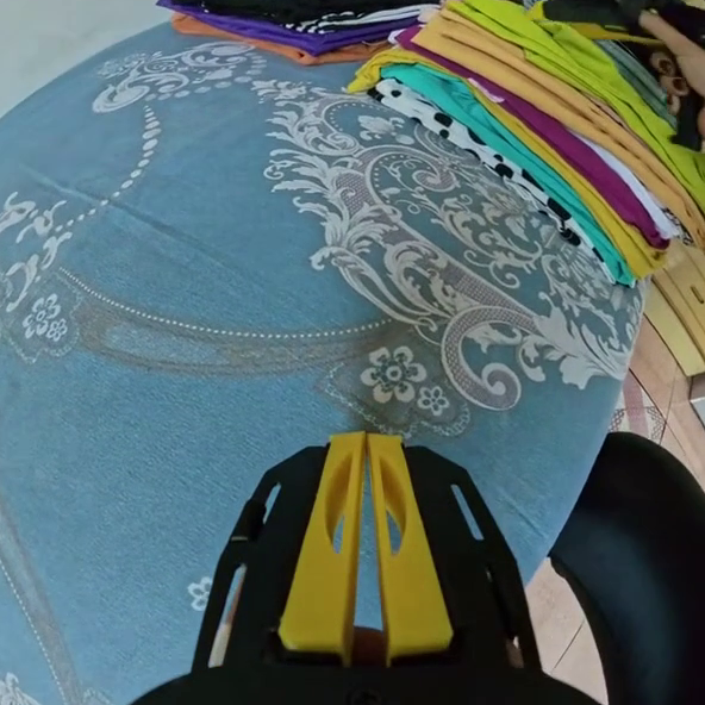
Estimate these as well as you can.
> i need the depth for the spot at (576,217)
Around 32.2 centimeters.
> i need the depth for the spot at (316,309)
Around 25.9 centimeters.
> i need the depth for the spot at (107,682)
Around 12.9 centimeters.
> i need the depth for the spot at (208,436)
Around 21.5 centimeters.
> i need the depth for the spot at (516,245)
Around 31.8 centimeters.
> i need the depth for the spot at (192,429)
Around 21.6 centimeters.
